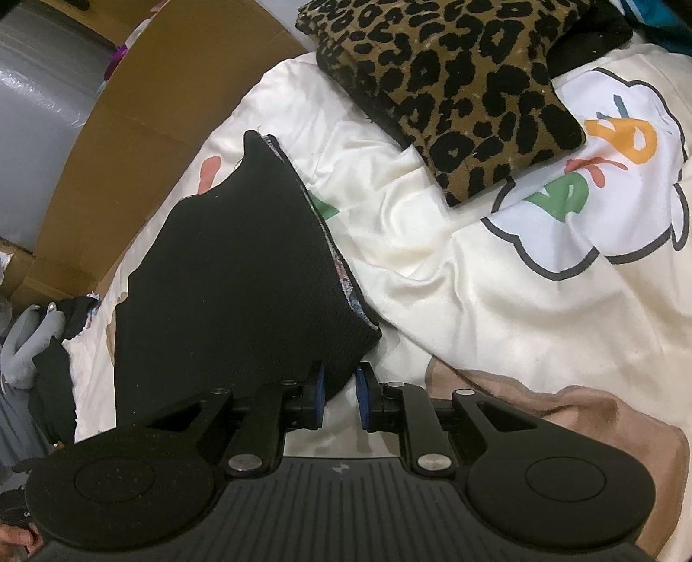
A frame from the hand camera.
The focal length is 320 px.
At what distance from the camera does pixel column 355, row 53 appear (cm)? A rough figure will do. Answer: 17 cm
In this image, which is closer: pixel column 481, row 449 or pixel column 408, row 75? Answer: pixel column 481, row 449
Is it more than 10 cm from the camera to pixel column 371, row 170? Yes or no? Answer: yes
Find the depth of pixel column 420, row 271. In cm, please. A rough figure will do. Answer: 16 cm
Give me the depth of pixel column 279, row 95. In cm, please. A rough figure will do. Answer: 32 cm
